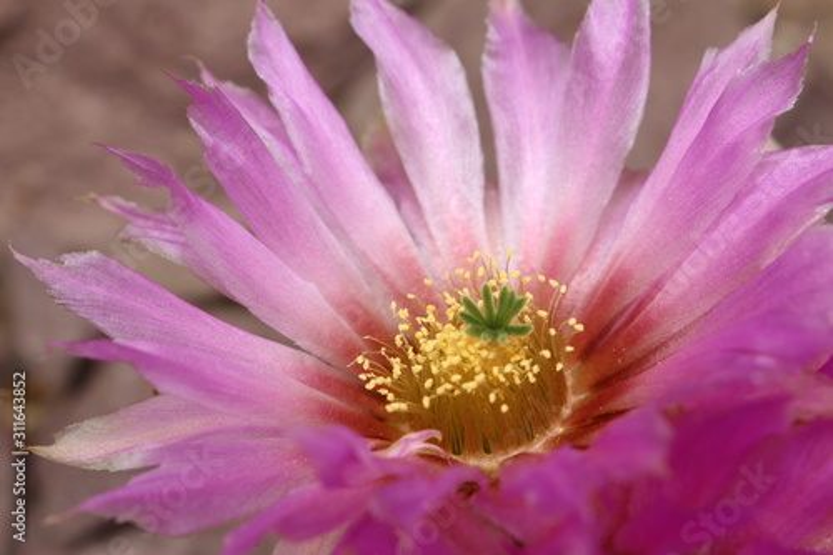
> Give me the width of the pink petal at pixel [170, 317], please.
About 1.2 cm
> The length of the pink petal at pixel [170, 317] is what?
About 3.8 cm
